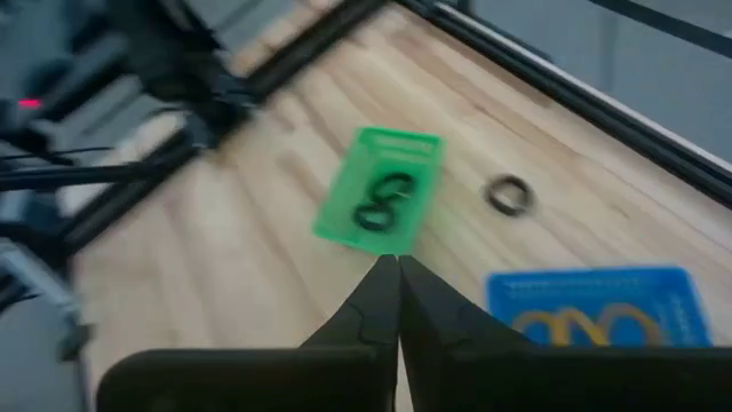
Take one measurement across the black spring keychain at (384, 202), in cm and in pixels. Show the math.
Real span: about 8.7 cm
Edges: (366, 229), (404, 173)
Apparent span = sqrt((404 - 366)^2 + (229 - 173)^2) = 68 px
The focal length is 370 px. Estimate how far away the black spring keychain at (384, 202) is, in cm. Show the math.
Depth = focal length * real span / apparent span = 370 * 8.7 / 68 = 47.3 cm
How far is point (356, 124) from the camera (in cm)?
55.4
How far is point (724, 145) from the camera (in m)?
1.147
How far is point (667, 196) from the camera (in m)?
0.371
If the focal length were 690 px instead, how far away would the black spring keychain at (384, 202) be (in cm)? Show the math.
Depth = focal length * real span / apparent span = 690 * 8.7 / 68 = 88.3 cm
